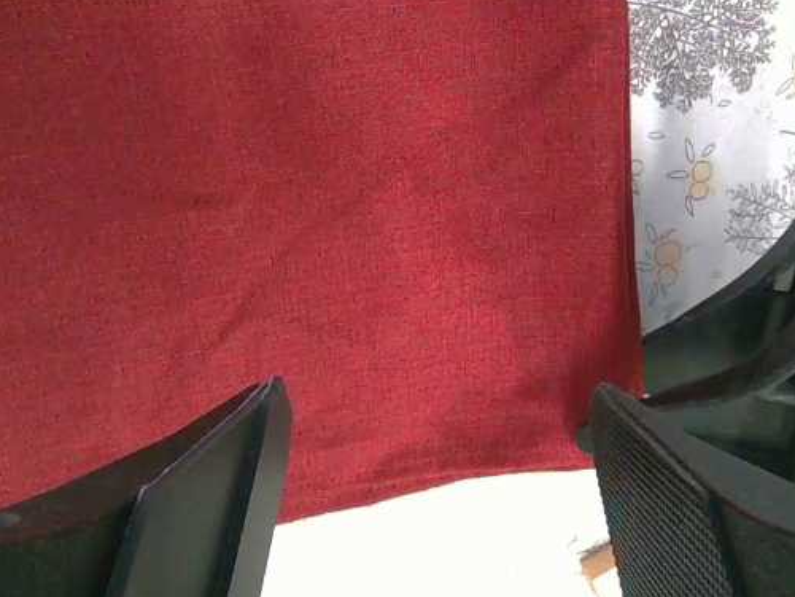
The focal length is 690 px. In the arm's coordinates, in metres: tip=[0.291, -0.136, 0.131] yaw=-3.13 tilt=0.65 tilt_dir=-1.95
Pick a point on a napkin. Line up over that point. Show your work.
Napkin: at (247, 185)
Spot straight below the gripper: (353, 272)
Offset right in the picture ≈ -0.037 m
Offset up in the picture ≈ 0.033 m
Picture right, in the arm's axes = (cos(yaw), sin(yaw)) = (cos(-3.13), sin(-3.13)) = (-1.000, -0.012)
Picture up, in the arm's axes = (-sin(yaw), cos(yaw)) = (0.012, -1.000)
Move = offset right * picture right + offset up * picture up = -0.037 * (-1.000, -0.012) + 0.033 * (0.012, -1.000) = (0.037, -0.033) m
Goal = tip + move = (0.291, -0.136) + (0.037, -0.033) = (0.328, -0.169) m
Distance to move = sqrt(0.037^2 + (-0.033)^2) = 0.050 m
Already lined up (within 0.02 m)? 0.050 >= 0.02, so no
